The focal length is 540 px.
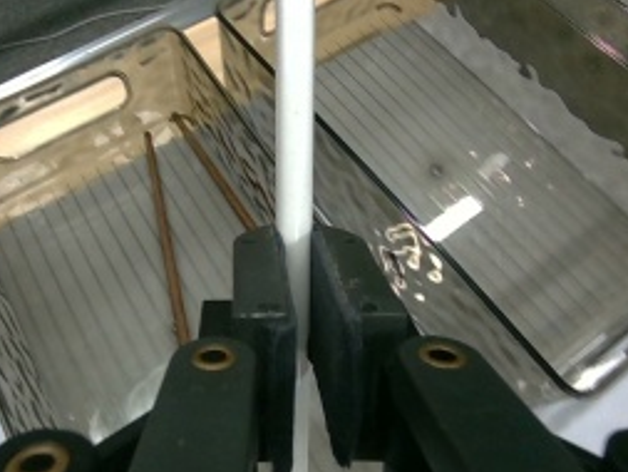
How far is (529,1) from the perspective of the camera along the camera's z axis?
32.3 centimetres

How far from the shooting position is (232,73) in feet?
1.050

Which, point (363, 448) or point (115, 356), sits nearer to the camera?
point (363, 448)

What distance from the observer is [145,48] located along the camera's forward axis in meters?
0.283

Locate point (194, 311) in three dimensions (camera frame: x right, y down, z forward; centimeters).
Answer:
(-6.6, 4.2, 29.1)

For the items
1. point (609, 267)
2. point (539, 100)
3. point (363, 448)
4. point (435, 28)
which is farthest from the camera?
point (435, 28)

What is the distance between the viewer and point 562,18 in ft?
1.021

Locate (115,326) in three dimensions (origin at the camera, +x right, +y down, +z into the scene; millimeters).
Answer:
(-108, 50, 284)

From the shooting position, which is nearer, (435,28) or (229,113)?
(229,113)

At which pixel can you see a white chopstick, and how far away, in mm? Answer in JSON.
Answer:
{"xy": [294, 85], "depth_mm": 88}

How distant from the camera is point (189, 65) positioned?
29.1cm

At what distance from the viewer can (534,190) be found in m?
0.346

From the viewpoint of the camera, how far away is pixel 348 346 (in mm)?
76

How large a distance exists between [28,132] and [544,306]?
302 millimetres

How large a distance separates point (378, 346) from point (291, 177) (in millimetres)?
32

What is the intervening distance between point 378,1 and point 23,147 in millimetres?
261

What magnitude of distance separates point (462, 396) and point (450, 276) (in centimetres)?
18.2

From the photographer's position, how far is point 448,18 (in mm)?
383
